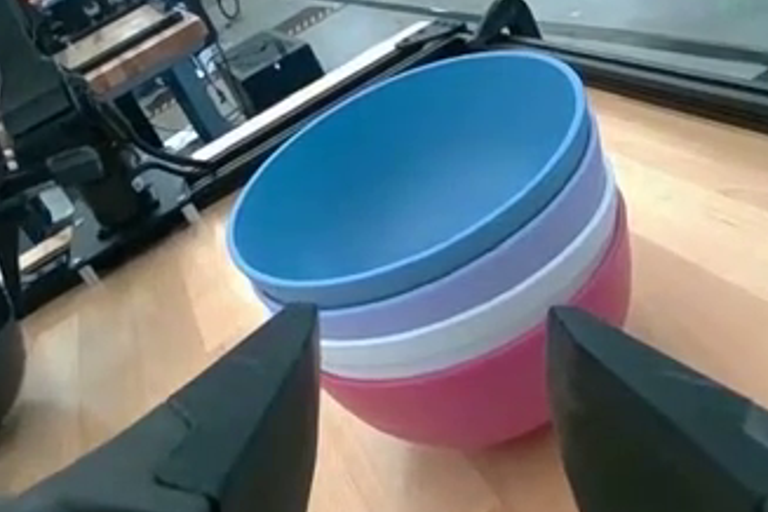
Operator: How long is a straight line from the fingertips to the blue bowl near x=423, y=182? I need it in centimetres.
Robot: 26.3
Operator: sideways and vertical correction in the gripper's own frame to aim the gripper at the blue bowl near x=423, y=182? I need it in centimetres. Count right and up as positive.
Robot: (1.4, -5.9)
